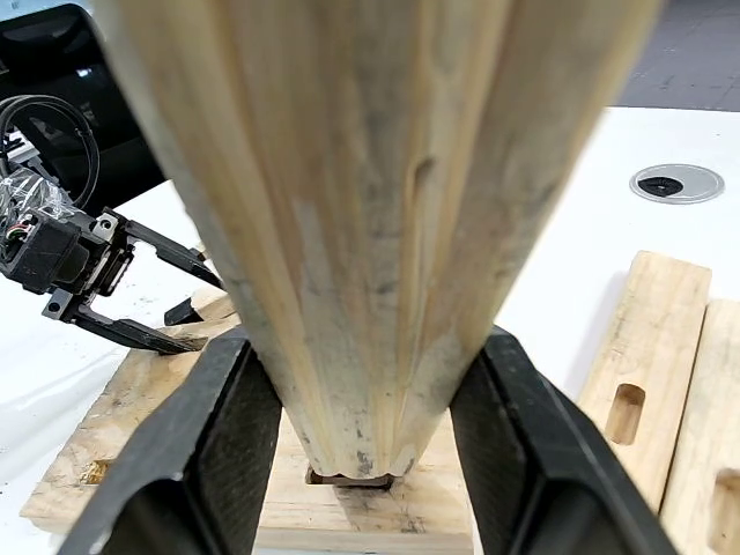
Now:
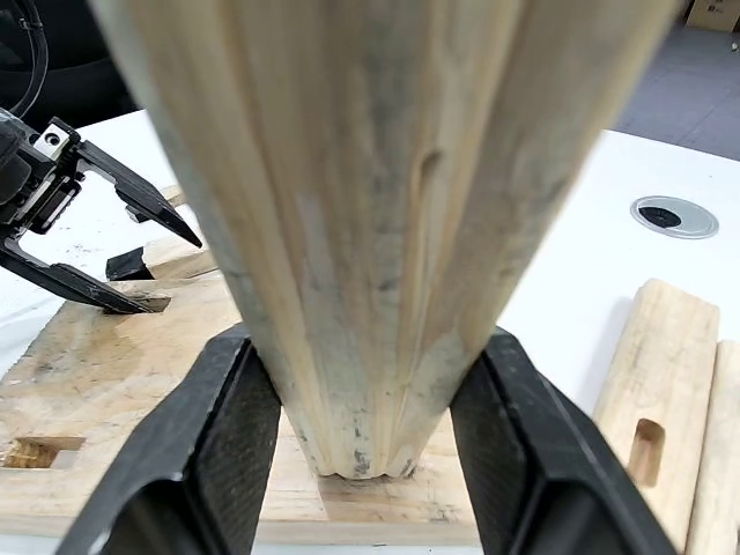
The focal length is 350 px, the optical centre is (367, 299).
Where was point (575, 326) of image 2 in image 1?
[566, 306]
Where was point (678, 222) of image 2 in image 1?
[679, 188]
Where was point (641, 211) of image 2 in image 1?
[640, 183]
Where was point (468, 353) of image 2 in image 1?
on the gripper
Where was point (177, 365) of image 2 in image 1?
hidden
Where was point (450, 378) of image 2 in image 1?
on the gripper
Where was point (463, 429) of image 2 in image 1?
on the gripper
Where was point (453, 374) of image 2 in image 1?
on the gripper
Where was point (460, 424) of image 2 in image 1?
on the gripper
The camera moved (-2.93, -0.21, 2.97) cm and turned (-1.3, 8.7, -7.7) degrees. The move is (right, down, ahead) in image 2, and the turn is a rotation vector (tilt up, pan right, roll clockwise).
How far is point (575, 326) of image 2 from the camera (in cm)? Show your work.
Same point in image 1: (566, 306)
Lens distortion: small
Without the rotation = (566, 306) rotated by (1.3, -8.7, 7.7) degrees = (499, 319)
Disparity in x = 499 - 575 = -76 px
Pixels from centre = 499 - 367 = 132 px
Depth = (focal length * move right - pixels from centre * move ahead) / disparity = (350 * (-2.93) - 132 * 2.97) / (-76) = (-1025.5 - 392.04) / (-76) = -1417.54 / (-76) = 18.7 cm
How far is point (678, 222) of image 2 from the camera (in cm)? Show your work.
Same point in image 1: (679, 188)
Lens distortion: small
Without the rotation = (679, 188) rotated by (1.3, -8.7, 7.7) degrees = (607, 227)
Disparity in x = 607 - 678 = -71 px
Pixels from centre = 607 - 367 = 240 px
Depth = (focal length * move right - pixels from centre * move ahead) / disparity = (350 * (-2.93) - 240 * 2.97) / (-71) = (-1025.5 - 712.8) / (-71) = -1738.3 / (-71) = 24.5 cm
